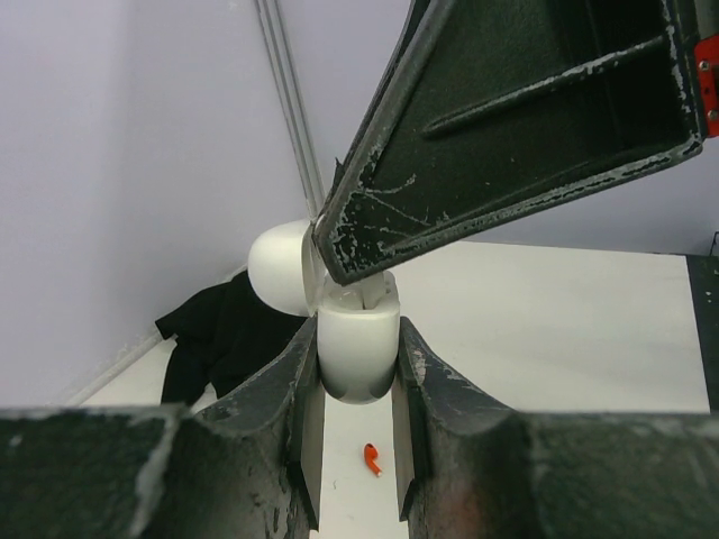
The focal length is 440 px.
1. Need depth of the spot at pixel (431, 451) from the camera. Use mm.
67mm.
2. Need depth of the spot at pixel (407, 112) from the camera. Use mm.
94mm.
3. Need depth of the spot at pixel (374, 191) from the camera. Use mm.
96mm.
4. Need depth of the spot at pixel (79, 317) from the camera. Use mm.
580mm.
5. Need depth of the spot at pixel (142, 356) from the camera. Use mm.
654mm.
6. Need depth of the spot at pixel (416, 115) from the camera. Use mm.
94mm.
